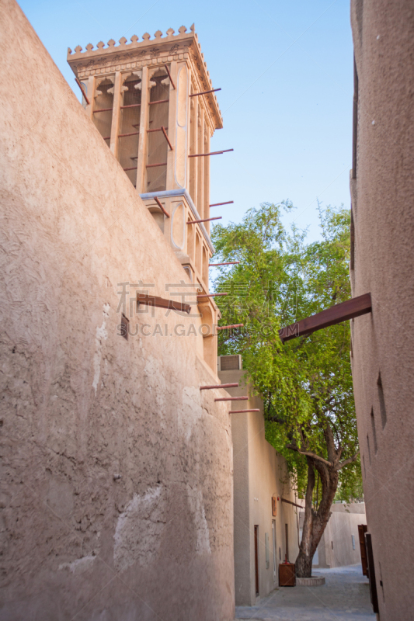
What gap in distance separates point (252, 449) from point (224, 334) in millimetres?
7006

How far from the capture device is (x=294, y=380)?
48.8ft

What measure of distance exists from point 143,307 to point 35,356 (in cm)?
219

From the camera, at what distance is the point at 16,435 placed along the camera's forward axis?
3107mm

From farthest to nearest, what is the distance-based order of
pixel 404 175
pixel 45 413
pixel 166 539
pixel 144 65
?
pixel 144 65, pixel 166 539, pixel 45 413, pixel 404 175

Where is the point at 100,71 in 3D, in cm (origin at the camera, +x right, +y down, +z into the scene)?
(-293, -659, 1359)

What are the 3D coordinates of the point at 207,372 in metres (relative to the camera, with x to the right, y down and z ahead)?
(0.00, 1.07, 8.52)

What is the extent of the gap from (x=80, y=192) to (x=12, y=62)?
3.74 feet

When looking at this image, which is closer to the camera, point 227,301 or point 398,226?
point 398,226

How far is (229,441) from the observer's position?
9539 millimetres

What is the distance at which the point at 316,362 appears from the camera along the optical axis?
597 inches

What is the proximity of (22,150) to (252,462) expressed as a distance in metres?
10.5

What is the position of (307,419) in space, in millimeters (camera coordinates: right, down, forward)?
(3054, 3300, 14945)

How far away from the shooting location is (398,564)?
13.1 ft

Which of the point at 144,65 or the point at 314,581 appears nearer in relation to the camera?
the point at 144,65

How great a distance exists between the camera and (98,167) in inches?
186

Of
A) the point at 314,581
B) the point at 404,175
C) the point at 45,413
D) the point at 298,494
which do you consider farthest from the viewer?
the point at 298,494

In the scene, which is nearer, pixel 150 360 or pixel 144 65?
pixel 150 360

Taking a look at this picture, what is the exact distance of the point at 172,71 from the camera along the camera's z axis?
13086 mm

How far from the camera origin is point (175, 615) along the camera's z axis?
5500mm

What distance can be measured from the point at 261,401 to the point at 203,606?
836 centimetres

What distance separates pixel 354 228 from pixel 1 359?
499 cm

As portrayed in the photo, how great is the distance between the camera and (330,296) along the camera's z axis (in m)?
17.9
